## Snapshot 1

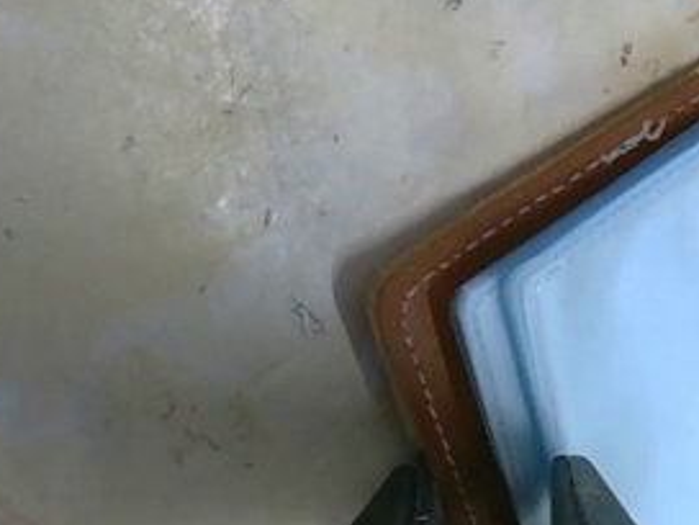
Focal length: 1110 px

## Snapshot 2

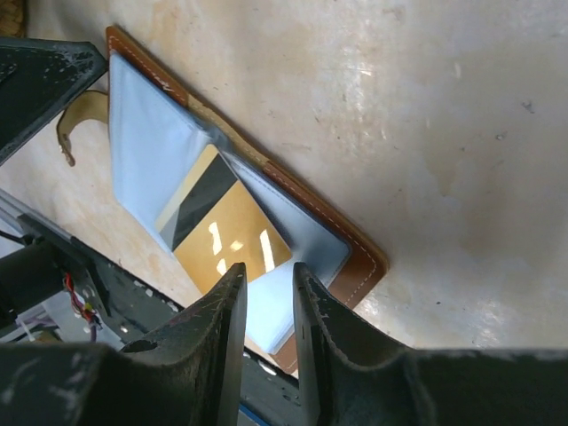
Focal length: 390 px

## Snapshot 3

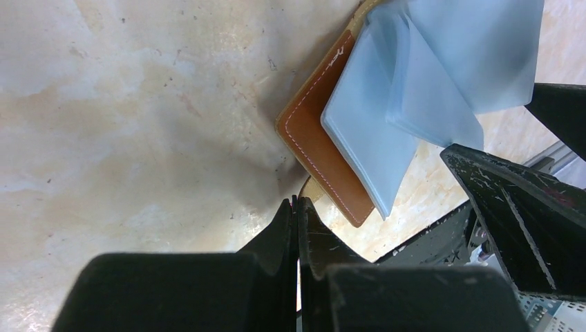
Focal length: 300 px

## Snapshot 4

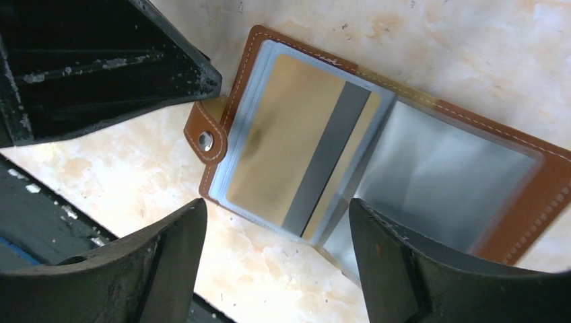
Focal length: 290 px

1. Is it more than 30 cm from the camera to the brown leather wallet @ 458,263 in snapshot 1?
no
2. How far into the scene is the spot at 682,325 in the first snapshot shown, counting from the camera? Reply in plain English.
About 15.5 cm.
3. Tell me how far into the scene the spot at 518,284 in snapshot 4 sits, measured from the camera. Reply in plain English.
It's 4.4 cm away.
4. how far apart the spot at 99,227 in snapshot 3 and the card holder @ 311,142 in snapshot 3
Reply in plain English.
Best guess: 9.2 cm.
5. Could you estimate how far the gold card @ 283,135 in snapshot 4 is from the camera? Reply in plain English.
The depth is 15.2 cm.
